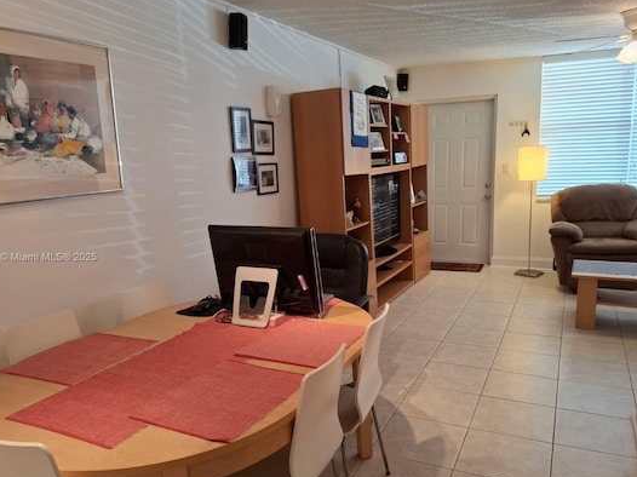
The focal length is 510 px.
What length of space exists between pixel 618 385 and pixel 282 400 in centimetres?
254

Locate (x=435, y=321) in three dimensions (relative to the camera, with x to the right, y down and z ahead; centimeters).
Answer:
(100, 71, 437)

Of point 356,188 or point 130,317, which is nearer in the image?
point 130,317

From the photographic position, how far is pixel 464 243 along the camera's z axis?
6.56 m

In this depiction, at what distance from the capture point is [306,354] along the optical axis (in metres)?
1.86

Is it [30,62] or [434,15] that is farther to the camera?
[434,15]

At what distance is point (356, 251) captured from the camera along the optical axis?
3.28 metres

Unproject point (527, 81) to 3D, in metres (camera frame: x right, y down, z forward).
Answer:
(2.39, -1.79, 5.90)

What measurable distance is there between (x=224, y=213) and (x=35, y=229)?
4.42ft

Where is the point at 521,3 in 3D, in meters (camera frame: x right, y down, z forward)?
(1.41, -1.63, 3.60)

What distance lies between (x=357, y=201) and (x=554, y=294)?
7.18 ft

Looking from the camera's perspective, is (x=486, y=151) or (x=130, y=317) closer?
(x=130, y=317)

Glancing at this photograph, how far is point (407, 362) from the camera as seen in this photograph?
3.54 m

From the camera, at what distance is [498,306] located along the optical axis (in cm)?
470

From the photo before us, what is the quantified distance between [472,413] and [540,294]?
2605 millimetres

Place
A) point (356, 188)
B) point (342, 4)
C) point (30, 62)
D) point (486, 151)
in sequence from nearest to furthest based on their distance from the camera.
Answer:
point (30, 62), point (342, 4), point (356, 188), point (486, 151)

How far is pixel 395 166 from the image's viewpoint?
5129mm

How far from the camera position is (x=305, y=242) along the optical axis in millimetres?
2137

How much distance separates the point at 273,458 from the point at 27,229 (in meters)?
1.44

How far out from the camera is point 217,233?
7.62 ft

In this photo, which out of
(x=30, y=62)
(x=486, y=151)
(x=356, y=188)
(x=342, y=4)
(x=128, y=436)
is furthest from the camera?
(x=486, y=151)

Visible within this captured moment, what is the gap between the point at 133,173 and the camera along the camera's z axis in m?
2.75

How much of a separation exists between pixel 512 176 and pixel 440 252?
133 centimetres
